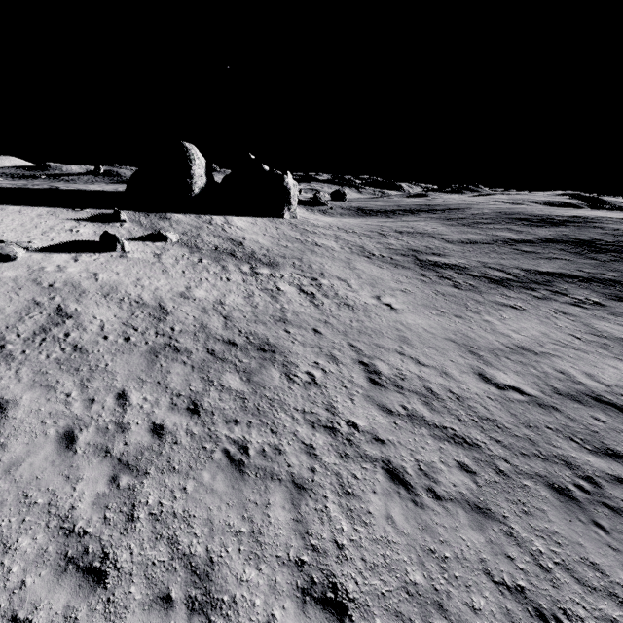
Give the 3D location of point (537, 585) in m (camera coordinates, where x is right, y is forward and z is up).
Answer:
(4.28, 5.89, -5.19)

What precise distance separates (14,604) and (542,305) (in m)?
25.4

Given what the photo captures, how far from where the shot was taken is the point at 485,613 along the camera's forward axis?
5.43m

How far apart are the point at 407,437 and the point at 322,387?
3160mm

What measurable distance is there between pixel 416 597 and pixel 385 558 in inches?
28.7

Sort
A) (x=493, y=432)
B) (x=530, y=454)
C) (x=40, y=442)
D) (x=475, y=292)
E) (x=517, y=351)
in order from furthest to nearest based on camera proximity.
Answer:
(x=475, y=292), (x=517, y=351), (x=493, y=432), (x=530, y=454), (x=40, y=442)

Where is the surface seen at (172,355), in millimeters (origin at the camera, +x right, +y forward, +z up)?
(-5121, 11500, -1635)

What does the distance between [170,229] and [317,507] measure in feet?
87.5

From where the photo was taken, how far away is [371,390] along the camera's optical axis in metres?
11.0

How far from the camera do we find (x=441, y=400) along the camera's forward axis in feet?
35.6

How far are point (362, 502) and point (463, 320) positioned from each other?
13260mm

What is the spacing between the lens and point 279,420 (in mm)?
9203

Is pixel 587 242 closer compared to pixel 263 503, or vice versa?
pixel 263 503

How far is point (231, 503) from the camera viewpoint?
6.74 metres

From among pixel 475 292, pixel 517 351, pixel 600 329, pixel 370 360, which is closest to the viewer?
pixel 370 360

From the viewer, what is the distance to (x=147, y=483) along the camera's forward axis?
6938 millimetres

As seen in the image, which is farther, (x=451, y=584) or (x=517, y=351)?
(x=517, y=351)

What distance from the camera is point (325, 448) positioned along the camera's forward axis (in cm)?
844

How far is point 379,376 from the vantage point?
11914mm

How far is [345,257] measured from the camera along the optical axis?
93.0 feet

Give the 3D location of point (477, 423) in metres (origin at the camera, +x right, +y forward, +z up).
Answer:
(5.27, 9.89, -3.57)

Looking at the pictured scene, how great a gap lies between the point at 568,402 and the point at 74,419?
1575 centimetres

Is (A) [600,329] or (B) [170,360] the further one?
(A) [600,329]
